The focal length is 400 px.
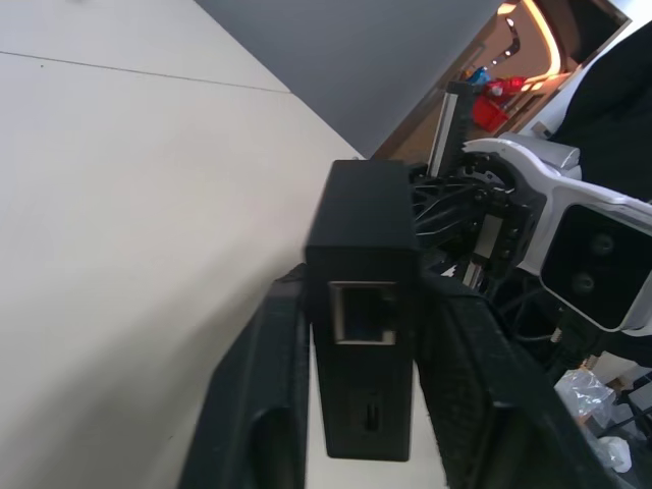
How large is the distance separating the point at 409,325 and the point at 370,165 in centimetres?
4.9

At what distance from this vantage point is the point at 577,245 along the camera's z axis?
0.144 meters

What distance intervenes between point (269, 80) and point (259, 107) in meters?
0.152

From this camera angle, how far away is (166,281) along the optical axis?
0.638 feet

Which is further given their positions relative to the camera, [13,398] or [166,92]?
[166,92]

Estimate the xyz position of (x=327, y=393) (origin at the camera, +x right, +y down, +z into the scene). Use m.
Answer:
(0.000, 0.033, 0.090)

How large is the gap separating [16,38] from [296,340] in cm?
30.7

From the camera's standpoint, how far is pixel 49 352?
0.138 metres

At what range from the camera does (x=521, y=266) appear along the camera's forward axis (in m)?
0.166

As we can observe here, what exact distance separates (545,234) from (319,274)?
0.120 metres

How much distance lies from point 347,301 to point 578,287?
11.0 centimetres

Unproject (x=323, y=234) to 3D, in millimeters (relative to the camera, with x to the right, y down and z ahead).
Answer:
(-1, -2, 78)

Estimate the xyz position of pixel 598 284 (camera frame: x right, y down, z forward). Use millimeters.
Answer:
(96, 14, 139)

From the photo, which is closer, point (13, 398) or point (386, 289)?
point (386, 289)

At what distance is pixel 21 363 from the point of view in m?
0.131

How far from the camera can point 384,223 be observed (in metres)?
0.083

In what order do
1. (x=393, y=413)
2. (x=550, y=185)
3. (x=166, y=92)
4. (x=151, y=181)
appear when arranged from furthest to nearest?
1. (x=166, y=92)
2. (x=151, y=181)
3. (x=550, y=185)
4. (x=393, y=413)

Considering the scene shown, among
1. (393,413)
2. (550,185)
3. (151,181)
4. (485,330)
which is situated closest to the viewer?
(485,330)

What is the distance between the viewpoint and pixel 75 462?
121 millimetres

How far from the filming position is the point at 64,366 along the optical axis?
138 mm

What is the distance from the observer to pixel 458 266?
6.76 inches

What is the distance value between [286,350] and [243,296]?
0.161m

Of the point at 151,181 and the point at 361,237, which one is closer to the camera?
the point at 361,237
